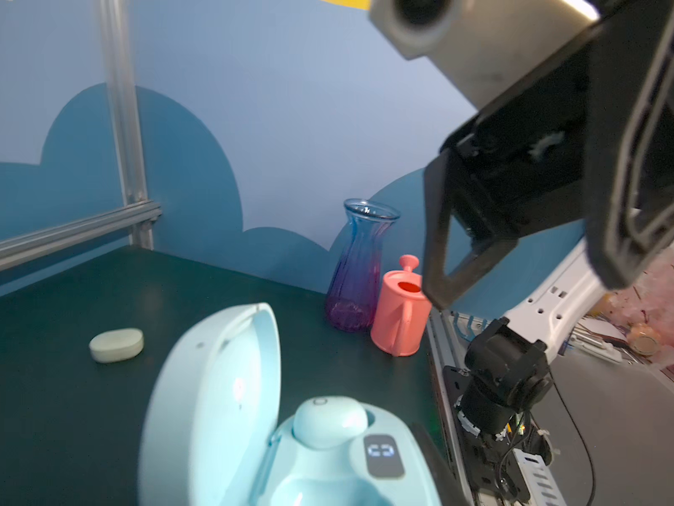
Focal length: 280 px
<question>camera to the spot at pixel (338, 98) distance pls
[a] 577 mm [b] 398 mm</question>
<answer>[a] 577 mm</answer>
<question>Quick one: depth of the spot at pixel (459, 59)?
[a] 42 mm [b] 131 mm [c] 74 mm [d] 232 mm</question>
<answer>[b] 131 mm</answer>
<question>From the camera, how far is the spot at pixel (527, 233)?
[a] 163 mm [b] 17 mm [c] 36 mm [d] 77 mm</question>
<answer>[a] 163 mm</answer>
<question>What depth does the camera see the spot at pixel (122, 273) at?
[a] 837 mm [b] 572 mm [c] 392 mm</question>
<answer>[b] 572 mm</answer>
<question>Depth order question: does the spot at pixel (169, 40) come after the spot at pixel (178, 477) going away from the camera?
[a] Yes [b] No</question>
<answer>[a] Yes</answer>
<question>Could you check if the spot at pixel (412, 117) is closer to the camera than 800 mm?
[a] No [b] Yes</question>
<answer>[b] Yes</answer>
